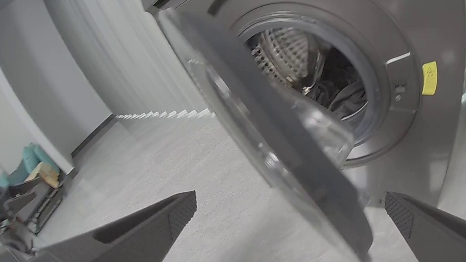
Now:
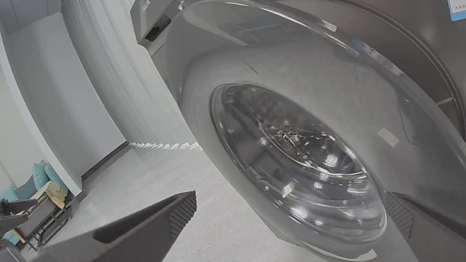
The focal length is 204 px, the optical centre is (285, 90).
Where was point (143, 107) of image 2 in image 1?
[129, 78]
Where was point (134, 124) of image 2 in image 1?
[119, 96]
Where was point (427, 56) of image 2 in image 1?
[390, 22]
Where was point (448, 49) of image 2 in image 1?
[405, 17]
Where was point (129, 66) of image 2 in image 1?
[114, 37]
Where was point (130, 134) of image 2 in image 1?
[116, 106]
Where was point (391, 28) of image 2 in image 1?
[364, 1]
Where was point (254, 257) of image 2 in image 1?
[249, 207]
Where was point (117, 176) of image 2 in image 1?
[106, 149]
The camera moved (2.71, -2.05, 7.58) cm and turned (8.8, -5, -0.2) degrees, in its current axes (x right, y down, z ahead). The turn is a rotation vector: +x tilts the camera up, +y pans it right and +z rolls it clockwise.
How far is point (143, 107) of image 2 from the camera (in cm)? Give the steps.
Same point in image 1: (129, 78)
Lens distortion: too large to triangulate
Estimated depth ≈ 191.4 cm
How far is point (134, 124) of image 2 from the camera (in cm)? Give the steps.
Same point in image 1: (119, 96)
Lens distortion: too large to triangulate
Estimated depth ≈ 237.8 cm
